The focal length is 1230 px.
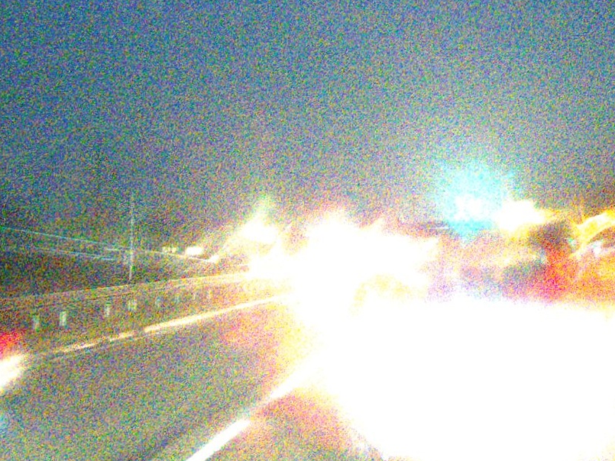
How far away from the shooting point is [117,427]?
432 inches

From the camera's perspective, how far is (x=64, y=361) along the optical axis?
1761 centimetres

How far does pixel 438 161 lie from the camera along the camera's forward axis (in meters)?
7.24

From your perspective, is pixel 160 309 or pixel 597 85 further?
pixel 160 309

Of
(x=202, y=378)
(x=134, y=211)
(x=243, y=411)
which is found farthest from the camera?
(x=134, y=211)

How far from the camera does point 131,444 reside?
1028 cm

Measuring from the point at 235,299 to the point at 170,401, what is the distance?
2055 cm

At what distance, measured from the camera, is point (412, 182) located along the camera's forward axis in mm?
7264

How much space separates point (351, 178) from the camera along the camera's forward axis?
24.1 ft

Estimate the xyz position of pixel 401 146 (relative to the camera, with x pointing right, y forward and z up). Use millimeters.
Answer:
(549, 7236, 469)

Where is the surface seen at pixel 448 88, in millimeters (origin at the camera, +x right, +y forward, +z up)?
(834, 7291, 805)

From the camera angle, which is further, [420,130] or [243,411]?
[243,411]

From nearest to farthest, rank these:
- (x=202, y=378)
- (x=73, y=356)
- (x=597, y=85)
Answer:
(x=597, y=85), (x=202, y=378), (x=73, y=356)

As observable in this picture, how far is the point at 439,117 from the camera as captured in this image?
7.24 meters

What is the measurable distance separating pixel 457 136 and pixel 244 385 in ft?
26.2

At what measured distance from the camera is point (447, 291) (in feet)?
23.7

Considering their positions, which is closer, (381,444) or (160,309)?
(381,444)

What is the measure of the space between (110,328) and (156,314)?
3784 millimetres

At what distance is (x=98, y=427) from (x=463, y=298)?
4795 millimetres

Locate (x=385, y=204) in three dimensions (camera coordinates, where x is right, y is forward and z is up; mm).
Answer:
(459, 7328, 147)

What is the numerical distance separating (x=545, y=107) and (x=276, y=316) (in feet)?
6.39

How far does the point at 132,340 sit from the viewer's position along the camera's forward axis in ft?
72.9

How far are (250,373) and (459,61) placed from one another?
9464 millimetres
